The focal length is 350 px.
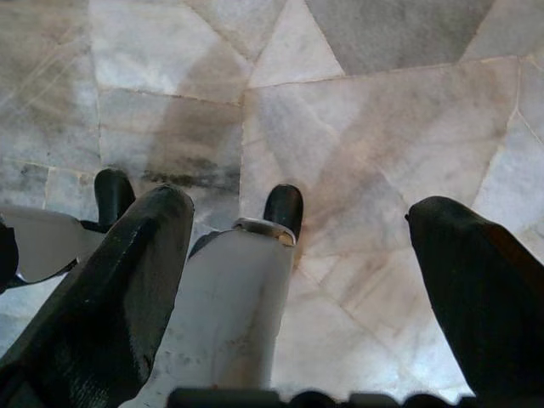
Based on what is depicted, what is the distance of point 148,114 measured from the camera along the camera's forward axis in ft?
2.107

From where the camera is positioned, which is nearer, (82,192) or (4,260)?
(4,260)

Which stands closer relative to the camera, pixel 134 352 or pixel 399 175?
pixel 134 352

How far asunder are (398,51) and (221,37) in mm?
314

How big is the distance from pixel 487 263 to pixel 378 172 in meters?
0.577

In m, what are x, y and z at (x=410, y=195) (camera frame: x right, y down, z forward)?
(0.251, -0.006, 0.624)

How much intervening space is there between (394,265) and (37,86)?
75.5 centimetres

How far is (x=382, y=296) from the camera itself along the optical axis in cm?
64.5

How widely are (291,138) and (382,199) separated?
19.8cm

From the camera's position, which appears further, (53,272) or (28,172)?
(28,172)

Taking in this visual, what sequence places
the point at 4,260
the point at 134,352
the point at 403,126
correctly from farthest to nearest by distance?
the point at 403,126 > the point at 4,260 > the point at 134,352

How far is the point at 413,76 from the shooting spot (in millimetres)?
602

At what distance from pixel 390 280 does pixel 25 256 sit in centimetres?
56.4

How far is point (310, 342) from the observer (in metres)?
0.664

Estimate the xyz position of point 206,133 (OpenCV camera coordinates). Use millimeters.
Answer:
(-122, -121, 638)

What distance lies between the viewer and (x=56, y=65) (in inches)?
25.41

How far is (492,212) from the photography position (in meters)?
0.623

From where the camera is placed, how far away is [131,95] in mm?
641

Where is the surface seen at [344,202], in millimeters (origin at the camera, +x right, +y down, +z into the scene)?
(132, 8, 632)

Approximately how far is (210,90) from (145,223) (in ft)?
1.966

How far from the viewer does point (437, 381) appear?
65.6cm

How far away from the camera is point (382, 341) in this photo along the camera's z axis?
2.148 feet

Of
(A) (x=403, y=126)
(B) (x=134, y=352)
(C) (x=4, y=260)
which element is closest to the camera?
(B) (x=134, y=352)
